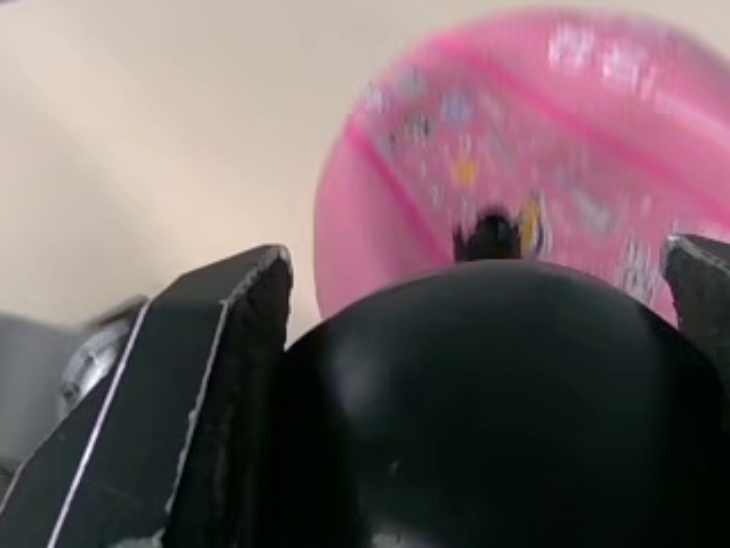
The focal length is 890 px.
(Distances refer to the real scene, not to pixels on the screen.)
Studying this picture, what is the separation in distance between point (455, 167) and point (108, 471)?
0.198 meters

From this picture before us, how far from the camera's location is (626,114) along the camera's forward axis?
24.8 cm

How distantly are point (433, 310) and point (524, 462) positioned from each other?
0.060 feet

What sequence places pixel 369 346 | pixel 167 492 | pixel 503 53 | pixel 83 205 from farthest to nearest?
pixel 83 205 → pixel 503 53 → pixel 369 346 → pixel 167 492

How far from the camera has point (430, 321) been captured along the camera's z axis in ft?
0.269

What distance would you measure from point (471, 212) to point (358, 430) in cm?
17.6

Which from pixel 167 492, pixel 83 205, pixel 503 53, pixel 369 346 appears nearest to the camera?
pixel 167 492

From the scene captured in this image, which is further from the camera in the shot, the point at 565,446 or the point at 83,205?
the point at 83,205

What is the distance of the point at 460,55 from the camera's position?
27.4cm

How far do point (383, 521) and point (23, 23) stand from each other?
718 mm

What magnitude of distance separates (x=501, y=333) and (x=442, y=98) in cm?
19.4

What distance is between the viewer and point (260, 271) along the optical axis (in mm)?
85

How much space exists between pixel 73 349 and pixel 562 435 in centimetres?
23.7

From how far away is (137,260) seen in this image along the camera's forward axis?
1.557ft

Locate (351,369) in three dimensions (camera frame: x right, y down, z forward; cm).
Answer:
(-0.1, 0.8, 8.0)

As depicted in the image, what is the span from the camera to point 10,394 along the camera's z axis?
0.898 ft

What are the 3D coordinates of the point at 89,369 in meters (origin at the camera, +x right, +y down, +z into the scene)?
(-0.083, 0.029, 0.274)

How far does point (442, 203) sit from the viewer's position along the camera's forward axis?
0.817 ft

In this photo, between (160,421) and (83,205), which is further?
(83,205)

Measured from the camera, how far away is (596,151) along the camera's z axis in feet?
0.799

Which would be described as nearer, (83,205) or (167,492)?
(167,492)

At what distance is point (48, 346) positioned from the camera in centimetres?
28.3

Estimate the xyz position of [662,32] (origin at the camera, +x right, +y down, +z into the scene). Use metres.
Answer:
(0.093, -0.075, 0.271)
